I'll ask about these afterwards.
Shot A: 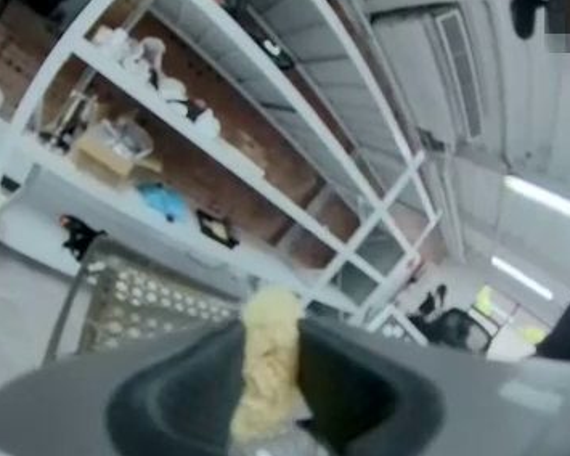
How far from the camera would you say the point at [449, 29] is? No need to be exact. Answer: approx. 1.1 m
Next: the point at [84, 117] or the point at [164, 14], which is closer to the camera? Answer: the point at [84, 117]
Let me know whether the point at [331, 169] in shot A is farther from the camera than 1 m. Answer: yes
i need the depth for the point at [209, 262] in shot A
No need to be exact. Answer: approx. 1.9 m
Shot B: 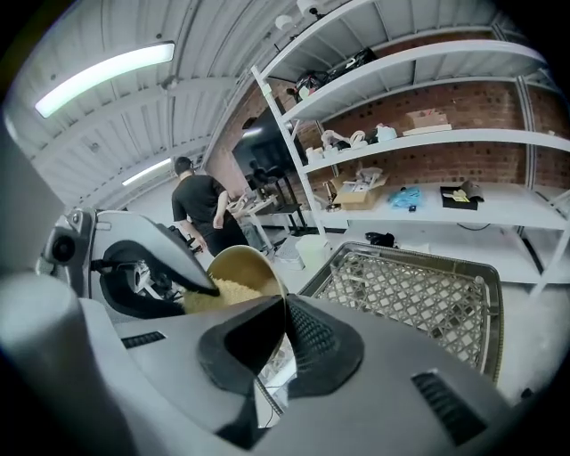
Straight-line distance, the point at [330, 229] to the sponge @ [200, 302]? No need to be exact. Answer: approx. 1.9 m
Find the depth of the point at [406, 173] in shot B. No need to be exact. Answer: approx. 0.9 m
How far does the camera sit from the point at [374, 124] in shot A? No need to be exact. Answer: approx. 1.6 m
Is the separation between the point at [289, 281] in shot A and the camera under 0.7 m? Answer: no
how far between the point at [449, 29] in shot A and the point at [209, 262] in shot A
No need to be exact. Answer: approx. 2.4 m
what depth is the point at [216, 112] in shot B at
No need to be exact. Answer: approx. 2.1 m
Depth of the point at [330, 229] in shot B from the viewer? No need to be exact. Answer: approx. 1.9 m
